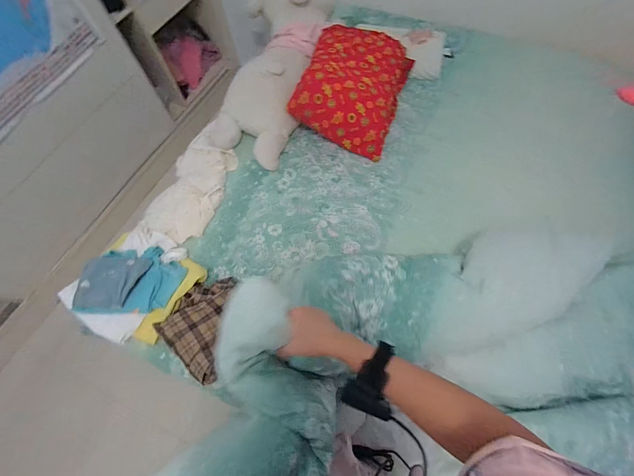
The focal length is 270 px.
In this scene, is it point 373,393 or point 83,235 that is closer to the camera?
point 373,393

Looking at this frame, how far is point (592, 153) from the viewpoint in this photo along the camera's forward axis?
111.0 centimetres

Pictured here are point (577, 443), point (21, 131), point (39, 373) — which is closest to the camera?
point (577, 443)

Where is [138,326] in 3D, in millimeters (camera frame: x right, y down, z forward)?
(-518, 257, 779)

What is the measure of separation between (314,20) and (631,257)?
151.7 cm

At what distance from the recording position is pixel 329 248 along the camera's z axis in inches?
36.58

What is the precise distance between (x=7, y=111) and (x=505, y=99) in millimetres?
2025

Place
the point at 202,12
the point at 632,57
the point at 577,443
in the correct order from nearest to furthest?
the point at 577,443, the point at 632,57, the point at 202,12

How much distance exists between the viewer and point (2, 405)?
1243 mm

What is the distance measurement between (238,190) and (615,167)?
146.8cm

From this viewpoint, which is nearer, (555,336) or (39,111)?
(555,336)

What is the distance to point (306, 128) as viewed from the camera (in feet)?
3.80

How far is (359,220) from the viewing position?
0.97 meters

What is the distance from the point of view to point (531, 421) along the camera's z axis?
26.04 inches

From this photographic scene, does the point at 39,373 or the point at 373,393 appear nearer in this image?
the point at 373,393

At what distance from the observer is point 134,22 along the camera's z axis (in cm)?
130.3

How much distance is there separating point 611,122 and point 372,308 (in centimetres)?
134.5

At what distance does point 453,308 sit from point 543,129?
1.05 metres

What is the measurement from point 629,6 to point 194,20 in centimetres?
215.8

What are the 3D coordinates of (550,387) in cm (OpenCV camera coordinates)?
(60.5, 38.7, 69.7)

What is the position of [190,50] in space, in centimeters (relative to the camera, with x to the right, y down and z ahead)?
(-84.4, -125.2, 180.3)

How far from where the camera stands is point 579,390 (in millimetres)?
704

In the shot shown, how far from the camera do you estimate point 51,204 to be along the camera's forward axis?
1.28 m
